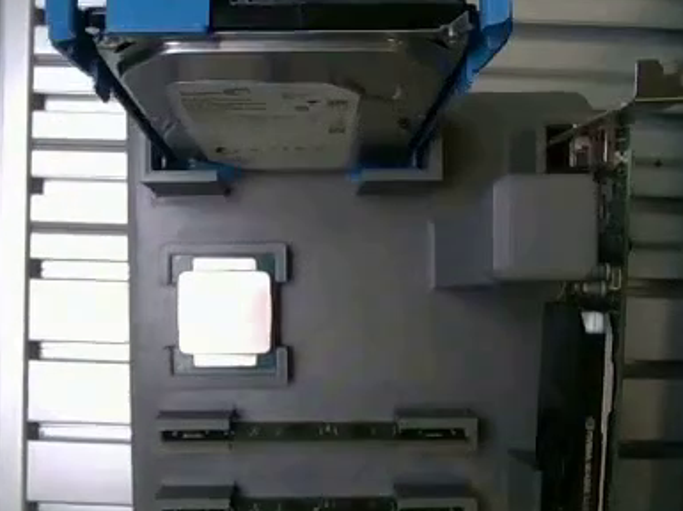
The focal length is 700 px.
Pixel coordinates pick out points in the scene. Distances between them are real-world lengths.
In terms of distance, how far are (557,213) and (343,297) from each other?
148mm

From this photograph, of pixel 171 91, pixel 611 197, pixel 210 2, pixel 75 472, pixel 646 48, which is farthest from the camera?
pixel 646 48

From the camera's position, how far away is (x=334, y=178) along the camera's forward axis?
33.3cm

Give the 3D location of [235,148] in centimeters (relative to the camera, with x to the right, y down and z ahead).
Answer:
(-4.3, -4.2, 28.1)

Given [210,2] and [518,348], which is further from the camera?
[518,348]

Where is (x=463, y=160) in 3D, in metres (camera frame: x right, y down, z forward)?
(0.057, -0.043, 0.337)

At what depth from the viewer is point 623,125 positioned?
0.844 feet

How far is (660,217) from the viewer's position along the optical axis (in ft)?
1.141

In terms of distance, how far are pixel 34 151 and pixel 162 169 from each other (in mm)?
80

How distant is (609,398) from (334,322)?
12.5 cm

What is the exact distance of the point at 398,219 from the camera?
1.093 ft

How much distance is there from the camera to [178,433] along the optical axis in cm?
30.2

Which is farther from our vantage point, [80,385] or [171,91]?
[80,385]

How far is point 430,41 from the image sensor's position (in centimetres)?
19.3

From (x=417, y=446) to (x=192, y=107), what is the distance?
0.584ft

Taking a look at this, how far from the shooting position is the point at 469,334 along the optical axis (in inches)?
13.02

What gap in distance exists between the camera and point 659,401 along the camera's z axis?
342 millimetres
